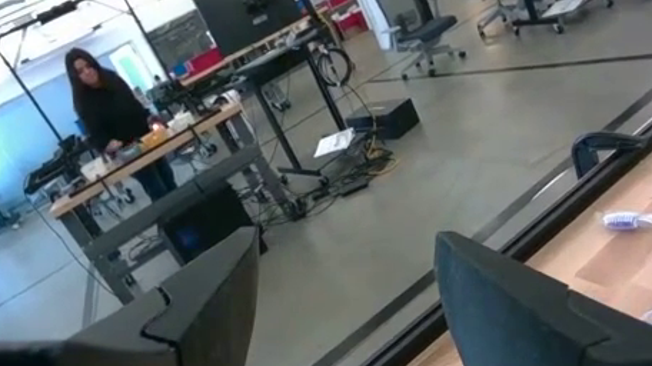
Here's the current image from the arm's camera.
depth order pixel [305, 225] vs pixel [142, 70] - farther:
Pixel [142, 70].
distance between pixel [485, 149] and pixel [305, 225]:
1.17 meters.
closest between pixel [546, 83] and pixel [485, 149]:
Pixel [485, 149].
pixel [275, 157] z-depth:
3.85 meters.
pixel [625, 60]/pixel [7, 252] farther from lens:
Pixel [7, 252].
